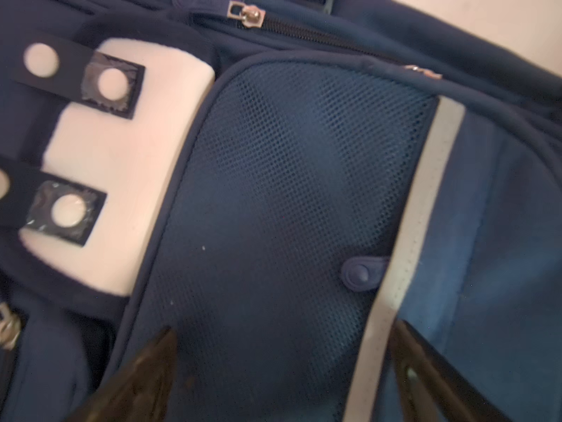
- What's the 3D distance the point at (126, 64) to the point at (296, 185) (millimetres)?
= 92
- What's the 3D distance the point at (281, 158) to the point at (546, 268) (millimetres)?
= 111
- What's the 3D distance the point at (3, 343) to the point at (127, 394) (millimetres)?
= 90
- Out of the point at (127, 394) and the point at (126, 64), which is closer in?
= point at (127, 394)
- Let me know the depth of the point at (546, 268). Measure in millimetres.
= 95
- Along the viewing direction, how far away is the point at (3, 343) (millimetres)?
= 103
